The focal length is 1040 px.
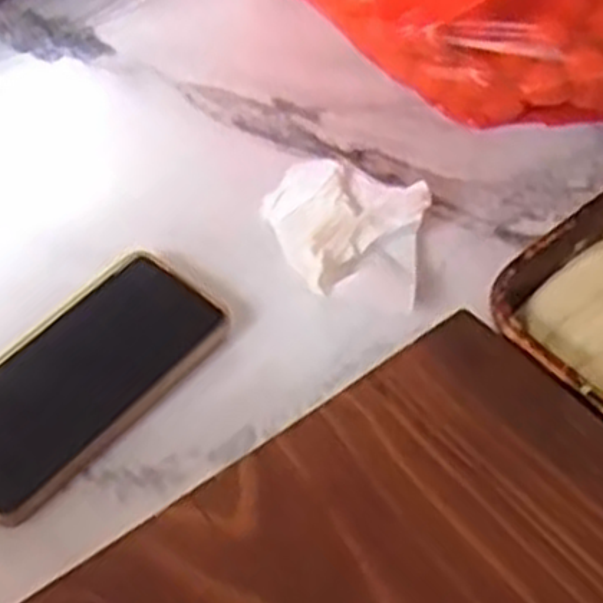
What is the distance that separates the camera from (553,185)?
667 mm

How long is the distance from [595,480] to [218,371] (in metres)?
0.20

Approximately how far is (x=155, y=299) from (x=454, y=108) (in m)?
0.26

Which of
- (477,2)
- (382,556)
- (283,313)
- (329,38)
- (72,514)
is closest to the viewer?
(382,556)

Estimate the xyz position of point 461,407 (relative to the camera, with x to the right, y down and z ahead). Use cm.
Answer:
(7.6, 4.9, 50.1)

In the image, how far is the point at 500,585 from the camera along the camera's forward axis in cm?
44.9

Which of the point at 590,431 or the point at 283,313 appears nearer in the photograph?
the point at 590,431

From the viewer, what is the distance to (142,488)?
0.53m

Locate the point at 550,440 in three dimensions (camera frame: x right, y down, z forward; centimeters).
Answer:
(11.5, 6.3, 49.2)

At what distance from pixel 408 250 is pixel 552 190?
0.12m

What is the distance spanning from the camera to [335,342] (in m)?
0.58

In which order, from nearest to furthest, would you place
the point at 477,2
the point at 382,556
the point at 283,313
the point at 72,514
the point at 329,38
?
the point at 382,556 → the point at 72,514 → the point at 283,313 → the point at 477,2 → the point at 329,38

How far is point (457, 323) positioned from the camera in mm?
532

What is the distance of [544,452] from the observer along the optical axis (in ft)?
1.60

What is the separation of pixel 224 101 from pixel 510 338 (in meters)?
0.29

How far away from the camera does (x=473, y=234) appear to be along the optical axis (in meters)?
0.64

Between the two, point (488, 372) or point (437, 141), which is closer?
point (488, 372)

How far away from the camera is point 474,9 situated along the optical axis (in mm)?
661

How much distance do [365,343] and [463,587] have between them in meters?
0.16

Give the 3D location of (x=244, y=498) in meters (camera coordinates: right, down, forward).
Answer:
(-0.025, 0.087, 0.467)

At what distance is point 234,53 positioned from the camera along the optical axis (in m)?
0.79

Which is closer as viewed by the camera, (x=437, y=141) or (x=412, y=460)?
(x=412, y=460)

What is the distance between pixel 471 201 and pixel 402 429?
0.723 feet
